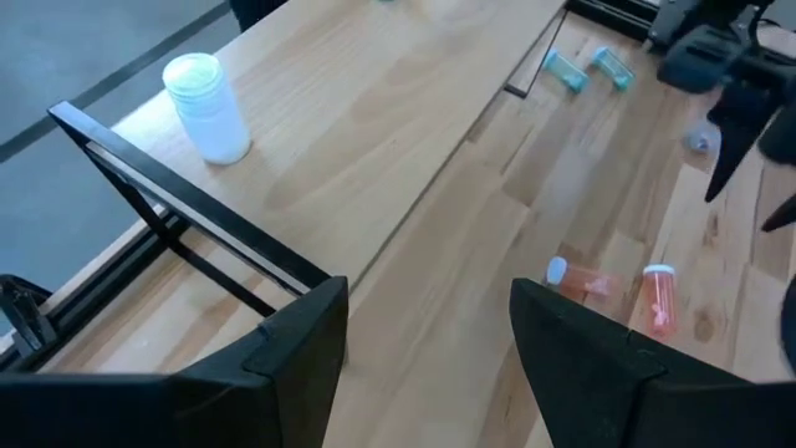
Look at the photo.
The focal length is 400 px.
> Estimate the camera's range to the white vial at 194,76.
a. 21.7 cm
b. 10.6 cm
a.
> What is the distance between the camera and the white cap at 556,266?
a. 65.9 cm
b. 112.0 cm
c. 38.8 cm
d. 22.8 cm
c.
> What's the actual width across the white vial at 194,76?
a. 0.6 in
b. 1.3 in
b.
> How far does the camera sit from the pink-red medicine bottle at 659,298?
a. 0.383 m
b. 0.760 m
a.
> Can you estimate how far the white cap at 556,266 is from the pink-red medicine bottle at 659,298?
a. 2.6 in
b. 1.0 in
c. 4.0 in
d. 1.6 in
c.
